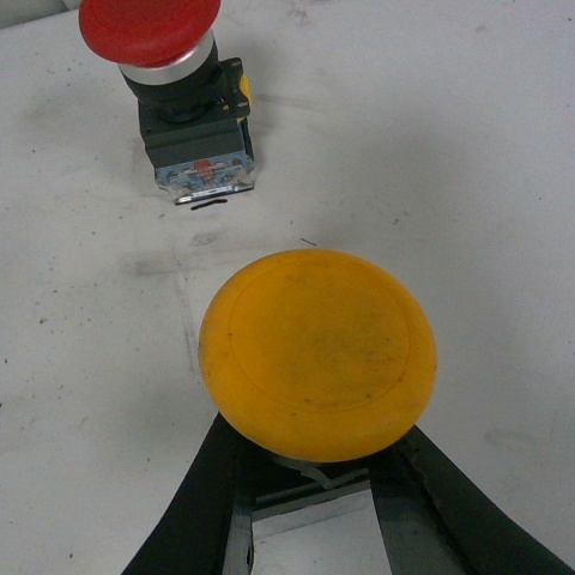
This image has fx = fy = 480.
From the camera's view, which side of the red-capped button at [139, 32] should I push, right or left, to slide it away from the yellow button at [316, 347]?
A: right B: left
A
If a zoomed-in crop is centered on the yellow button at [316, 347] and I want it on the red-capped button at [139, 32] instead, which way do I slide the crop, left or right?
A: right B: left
B
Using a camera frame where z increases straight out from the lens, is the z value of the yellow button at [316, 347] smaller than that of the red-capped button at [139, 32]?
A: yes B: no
A
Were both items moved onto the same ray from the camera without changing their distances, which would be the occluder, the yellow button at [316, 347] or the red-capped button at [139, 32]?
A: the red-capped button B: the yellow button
B
